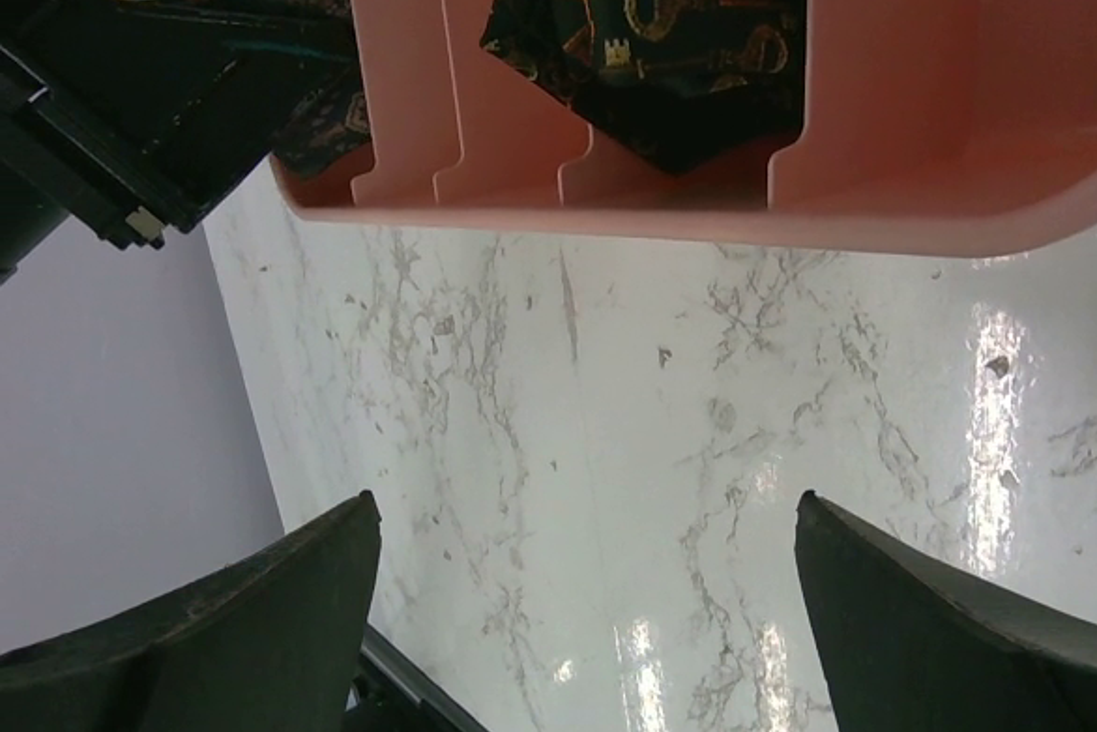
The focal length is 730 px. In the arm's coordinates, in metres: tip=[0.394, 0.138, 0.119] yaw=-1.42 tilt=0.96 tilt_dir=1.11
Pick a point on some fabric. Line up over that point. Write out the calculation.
Fabric: at (676, 55)
Where the gripper would land: (864, 393)
Offset right in the image ~ 0.012 m (measured in the arm's xy plane; from this camera angle, the point appears left of the landing spot)
Offset up in the image ~ 0.084 m
Image right, in the arm's axes = (cos(yaw), sin(yaw)) = (cos(-1.42), sin(-1.42)) = (0.150, -0.989)
Image up, in the arm's axes = (-sin(yaw), cos(yaw)) = (0.989, 0.150)
Move = offset right * image right + offset up * image up = 0.012 * (0.150, -0.989) + 0.084 * (0.989, 0.150) = (0.085, 0.001) m
Goal = tip + move = (0.394, 0.138) + (0.085, 0.001) = (0.479, 0.139) m
Distance to move = sqrt(0.085**2 + 0.001**2) = 0.085 m
Lined up to begin with (within 0.02 m)? 0.085 >= 0.02, so no
